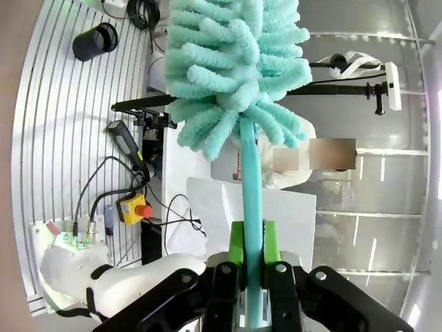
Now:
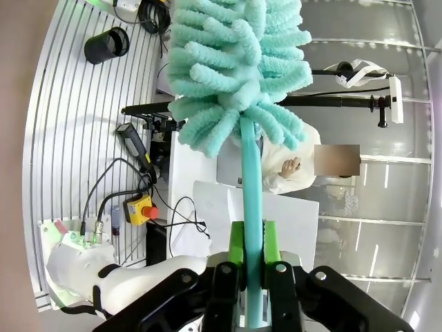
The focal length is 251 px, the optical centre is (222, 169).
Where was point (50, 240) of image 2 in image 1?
[43, 242]
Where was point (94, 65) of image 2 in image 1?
[83, 62]
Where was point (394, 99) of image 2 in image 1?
[391, 86]
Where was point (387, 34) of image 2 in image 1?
[380, 26]
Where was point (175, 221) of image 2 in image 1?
[169, 219]
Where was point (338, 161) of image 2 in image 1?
[333, 155]
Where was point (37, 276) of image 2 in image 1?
[31, 279]
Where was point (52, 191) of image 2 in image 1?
[42, 192]
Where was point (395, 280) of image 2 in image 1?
[394, 273]
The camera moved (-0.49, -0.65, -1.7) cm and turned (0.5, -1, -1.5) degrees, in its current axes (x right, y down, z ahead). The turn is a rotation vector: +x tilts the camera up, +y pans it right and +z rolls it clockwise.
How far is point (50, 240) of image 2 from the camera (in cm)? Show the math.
Match in image 1: (43, 242)
Lens distortion: too large to triangulate
Estimated depth: about 49.1 cm
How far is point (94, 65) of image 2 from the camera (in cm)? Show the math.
Match in image 1: (83, 62)
Lens distortion: too large to triangulate
Estimated depth: about 59.3 cm
